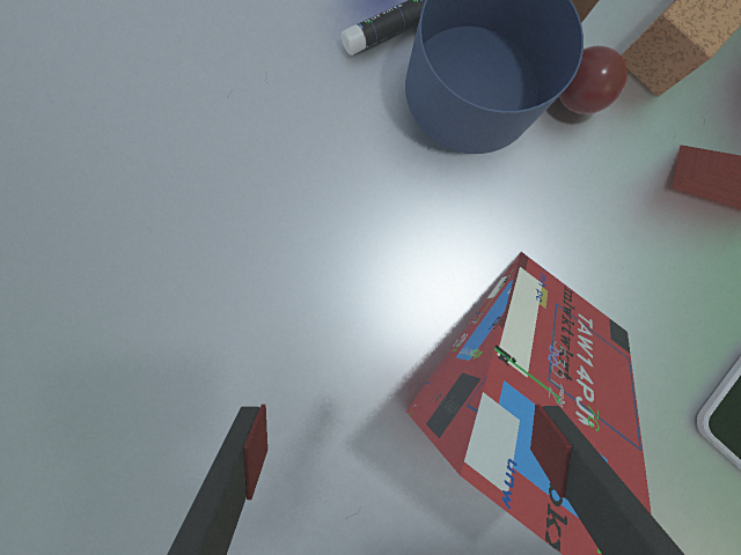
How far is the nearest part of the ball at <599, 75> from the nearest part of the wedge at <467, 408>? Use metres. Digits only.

0.096

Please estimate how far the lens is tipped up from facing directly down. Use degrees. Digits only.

8

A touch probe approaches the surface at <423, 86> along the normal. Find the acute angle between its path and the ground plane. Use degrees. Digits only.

1

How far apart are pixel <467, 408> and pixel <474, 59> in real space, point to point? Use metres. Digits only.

0.232

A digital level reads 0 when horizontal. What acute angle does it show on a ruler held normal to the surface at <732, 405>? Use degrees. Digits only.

90

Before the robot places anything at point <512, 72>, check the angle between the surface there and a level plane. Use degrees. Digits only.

0

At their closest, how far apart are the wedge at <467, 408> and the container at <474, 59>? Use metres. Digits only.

0.068

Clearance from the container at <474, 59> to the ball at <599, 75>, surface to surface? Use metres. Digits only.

0.006

